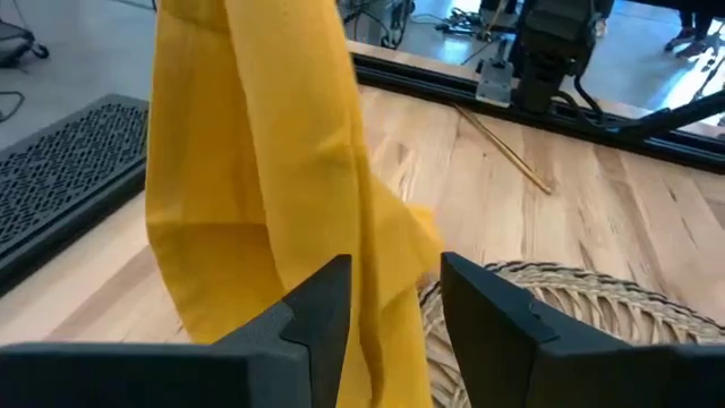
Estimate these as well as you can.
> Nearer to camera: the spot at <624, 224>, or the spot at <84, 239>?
the spot at <84, 239>
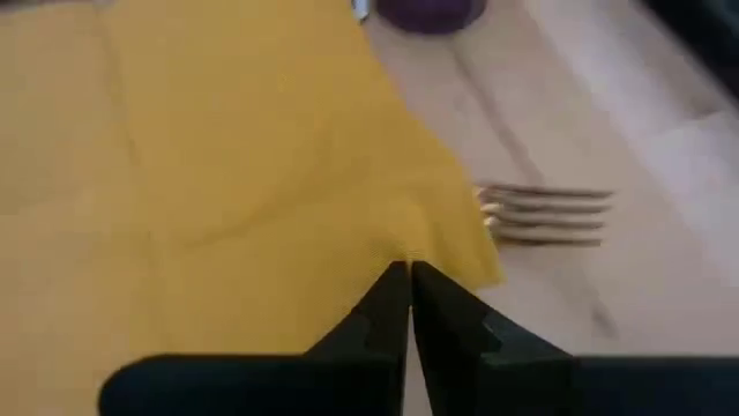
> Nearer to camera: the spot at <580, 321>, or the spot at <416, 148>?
the spot at <580, 321>
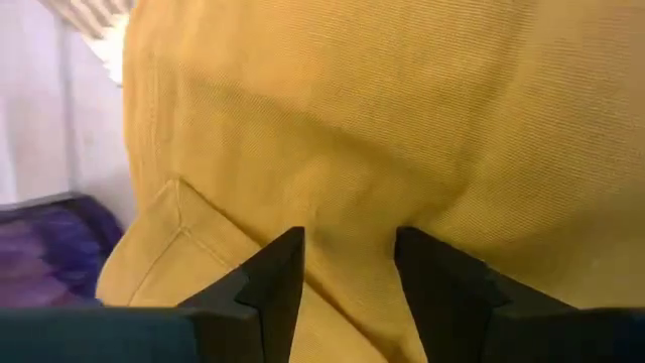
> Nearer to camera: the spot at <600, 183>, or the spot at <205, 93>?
the spot at <600, 183>
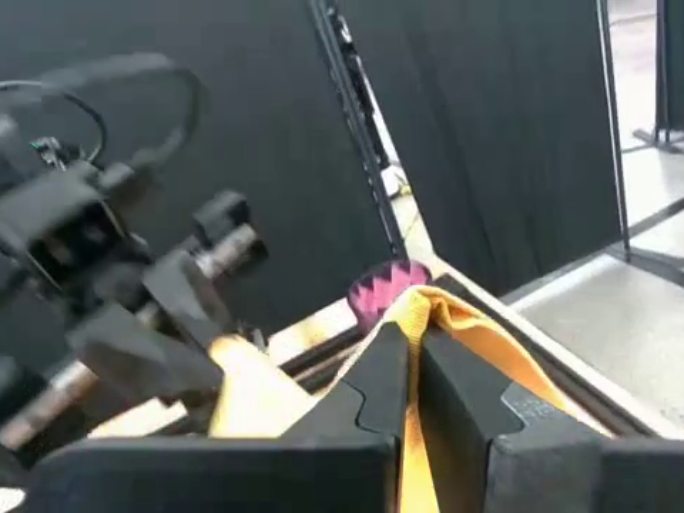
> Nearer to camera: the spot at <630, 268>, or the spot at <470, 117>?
the spot at <470, 117>
